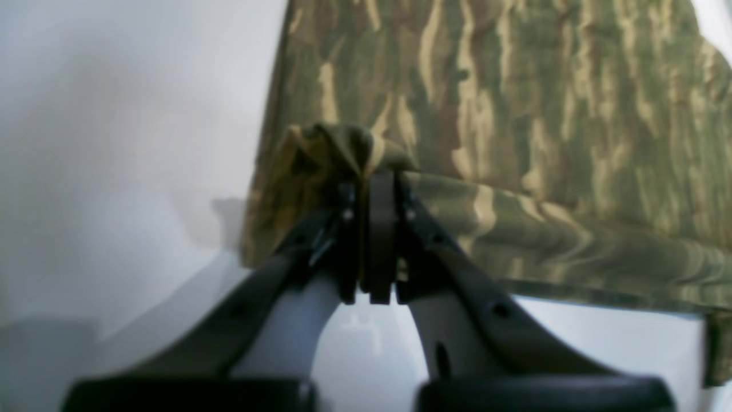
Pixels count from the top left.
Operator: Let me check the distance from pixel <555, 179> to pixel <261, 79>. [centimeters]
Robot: Just about 21.0 centimeters.
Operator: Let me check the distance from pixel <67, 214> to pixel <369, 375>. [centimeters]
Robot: Just about 16.7 centimeters.
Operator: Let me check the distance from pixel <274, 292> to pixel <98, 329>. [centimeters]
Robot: Just about 12.4 centimeters.
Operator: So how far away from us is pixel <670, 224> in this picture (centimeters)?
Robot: Maybe 24.0 centimeters.
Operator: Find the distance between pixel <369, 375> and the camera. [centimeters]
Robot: The camera is 17.2 centimeters from pixel <369, 375>.
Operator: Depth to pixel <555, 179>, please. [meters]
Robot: Close to 0.226 meters.
